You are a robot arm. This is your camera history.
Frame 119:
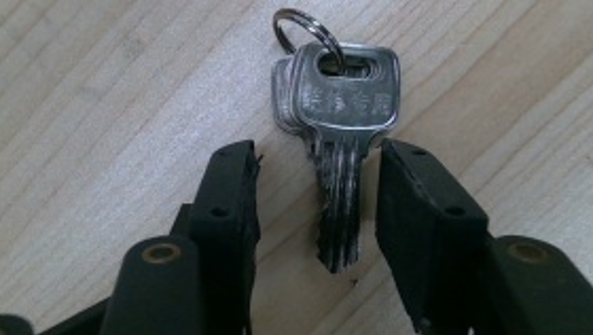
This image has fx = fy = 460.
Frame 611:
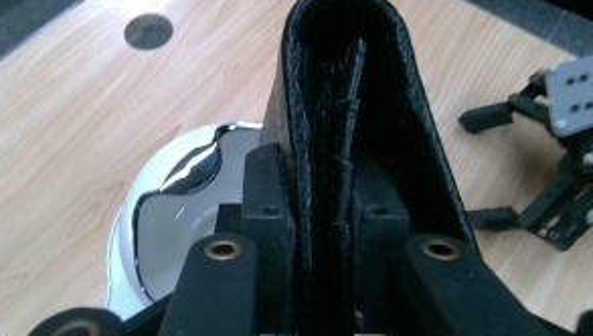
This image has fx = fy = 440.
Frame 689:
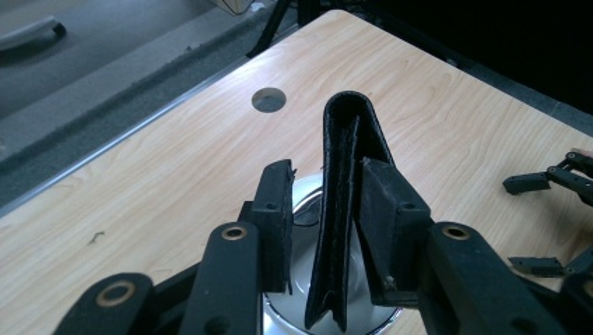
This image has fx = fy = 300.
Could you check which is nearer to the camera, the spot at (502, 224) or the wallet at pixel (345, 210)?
the wallet at pixel (345, 210)
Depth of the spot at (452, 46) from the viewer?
1339 mm
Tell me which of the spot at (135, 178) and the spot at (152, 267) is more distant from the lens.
the spot at (135, 178)
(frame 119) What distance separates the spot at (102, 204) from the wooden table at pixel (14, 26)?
51 mm
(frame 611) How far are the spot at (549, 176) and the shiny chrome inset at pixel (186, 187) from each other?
322 mm
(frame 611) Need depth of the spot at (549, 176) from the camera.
399 mm
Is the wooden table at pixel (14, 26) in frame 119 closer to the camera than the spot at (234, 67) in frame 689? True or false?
true
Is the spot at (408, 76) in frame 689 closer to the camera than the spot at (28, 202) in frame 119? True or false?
false
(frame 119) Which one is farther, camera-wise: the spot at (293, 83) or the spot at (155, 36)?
the spot at (155, 36)
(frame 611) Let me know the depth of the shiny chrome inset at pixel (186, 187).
237 mm
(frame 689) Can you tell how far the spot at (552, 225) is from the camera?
333 mm
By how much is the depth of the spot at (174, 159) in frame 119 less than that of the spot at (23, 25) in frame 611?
1096 mm
